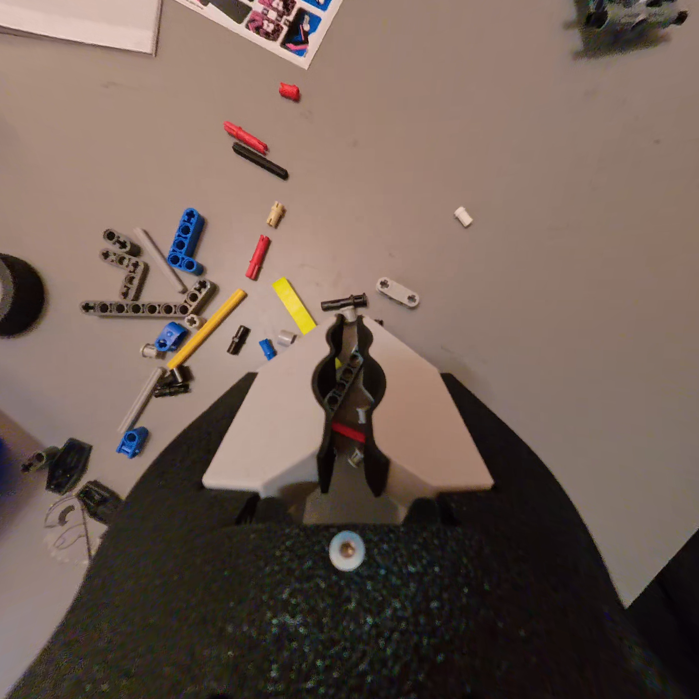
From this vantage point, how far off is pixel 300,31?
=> 15.6cm
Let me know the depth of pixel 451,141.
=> 15.8cm
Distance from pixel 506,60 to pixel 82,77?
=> 22.6cm
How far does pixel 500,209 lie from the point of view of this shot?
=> 15.9cm
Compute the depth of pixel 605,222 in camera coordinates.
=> 15.9cm
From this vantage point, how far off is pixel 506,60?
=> 15.8cm
